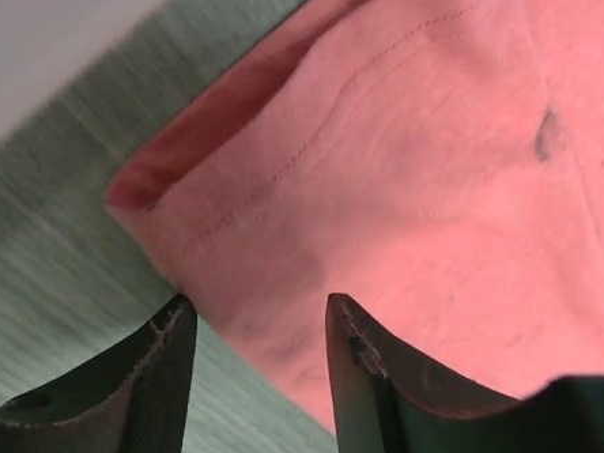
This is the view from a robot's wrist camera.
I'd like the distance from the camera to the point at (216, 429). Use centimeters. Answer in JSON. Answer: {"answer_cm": 17.0}
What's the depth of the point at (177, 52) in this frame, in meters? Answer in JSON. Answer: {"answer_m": 0.129}
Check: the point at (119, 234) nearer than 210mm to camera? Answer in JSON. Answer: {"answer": true}
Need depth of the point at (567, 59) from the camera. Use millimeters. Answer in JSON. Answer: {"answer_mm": 185}
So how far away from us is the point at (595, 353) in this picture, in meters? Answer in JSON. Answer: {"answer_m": 0.251}
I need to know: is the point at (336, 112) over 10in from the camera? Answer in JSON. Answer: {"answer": false}
